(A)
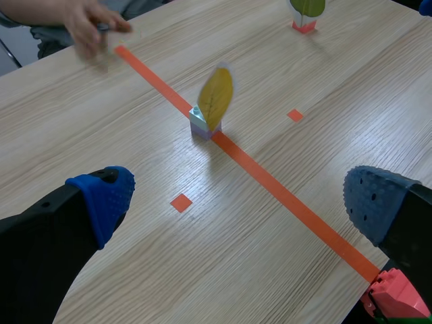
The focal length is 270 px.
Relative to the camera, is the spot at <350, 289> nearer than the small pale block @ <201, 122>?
Yes
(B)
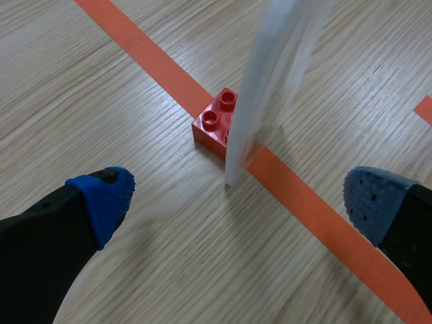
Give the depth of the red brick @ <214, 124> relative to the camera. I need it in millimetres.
151 mm
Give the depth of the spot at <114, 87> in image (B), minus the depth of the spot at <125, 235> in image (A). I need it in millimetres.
-131 mm
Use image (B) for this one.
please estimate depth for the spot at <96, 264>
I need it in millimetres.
145 mm
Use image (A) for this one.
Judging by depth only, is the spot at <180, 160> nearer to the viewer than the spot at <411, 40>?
Yes
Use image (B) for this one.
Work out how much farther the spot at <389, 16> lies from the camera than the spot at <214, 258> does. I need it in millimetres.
54 mm
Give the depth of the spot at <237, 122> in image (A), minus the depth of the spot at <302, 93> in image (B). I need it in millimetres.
207 mm
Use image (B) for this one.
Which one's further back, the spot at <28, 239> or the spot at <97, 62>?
The spot at <97, 62>
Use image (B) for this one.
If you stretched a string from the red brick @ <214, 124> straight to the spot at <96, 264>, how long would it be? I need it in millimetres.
102 mm
